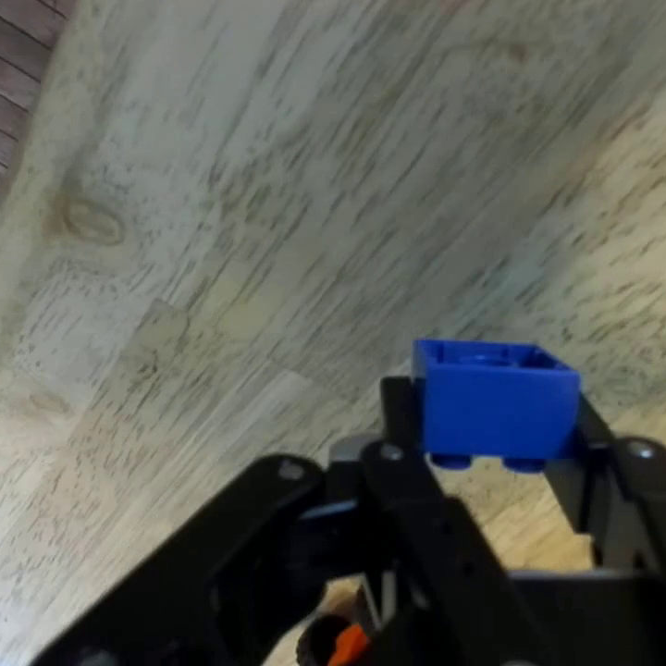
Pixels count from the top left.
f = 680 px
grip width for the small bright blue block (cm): 3
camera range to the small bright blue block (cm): 14
